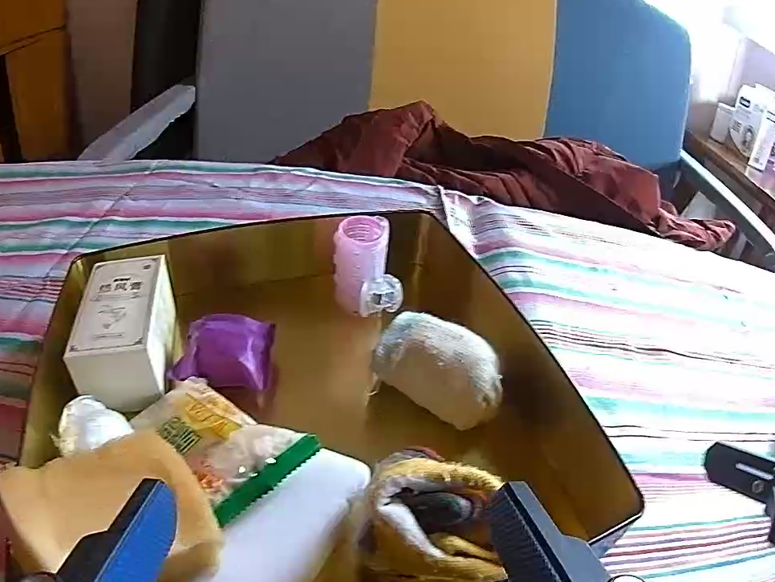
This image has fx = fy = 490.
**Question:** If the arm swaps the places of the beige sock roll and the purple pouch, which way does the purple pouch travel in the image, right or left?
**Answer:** Right

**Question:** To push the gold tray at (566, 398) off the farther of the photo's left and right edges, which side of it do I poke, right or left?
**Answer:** Right

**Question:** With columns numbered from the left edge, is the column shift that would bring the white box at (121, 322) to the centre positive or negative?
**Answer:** Positive

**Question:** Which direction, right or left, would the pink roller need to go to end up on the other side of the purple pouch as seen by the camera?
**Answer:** Left

